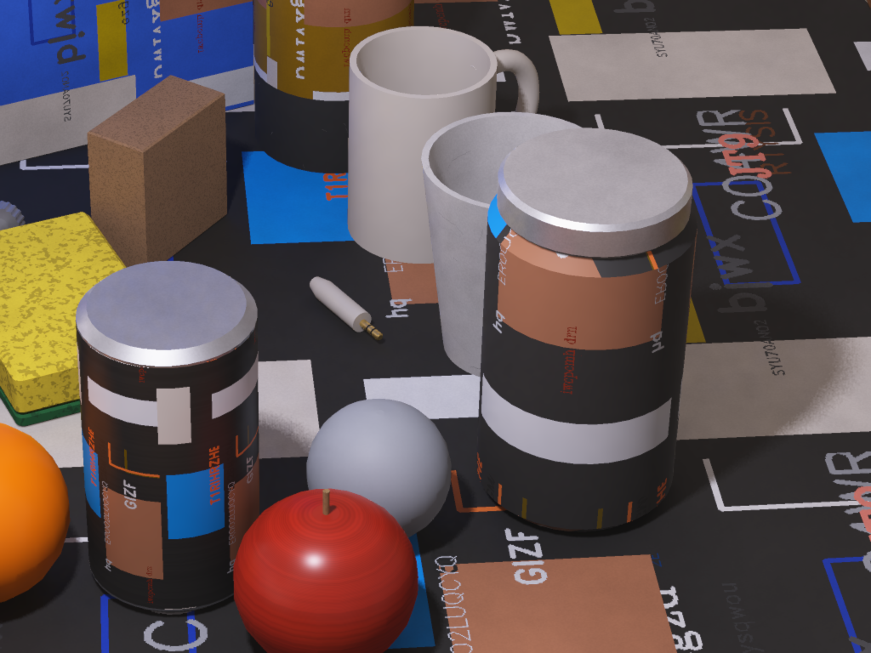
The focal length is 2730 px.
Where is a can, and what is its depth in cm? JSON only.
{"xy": [168, 431], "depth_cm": 98.6}
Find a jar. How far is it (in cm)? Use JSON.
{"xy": [584, 328], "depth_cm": 102.4}
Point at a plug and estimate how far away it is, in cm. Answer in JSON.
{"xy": [343, 306], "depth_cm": 119.8}
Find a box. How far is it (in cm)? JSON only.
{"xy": [159, 170], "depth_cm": 120.8}
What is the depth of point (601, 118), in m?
1.36
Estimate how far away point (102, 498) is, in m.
1.02
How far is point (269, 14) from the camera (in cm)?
127.2
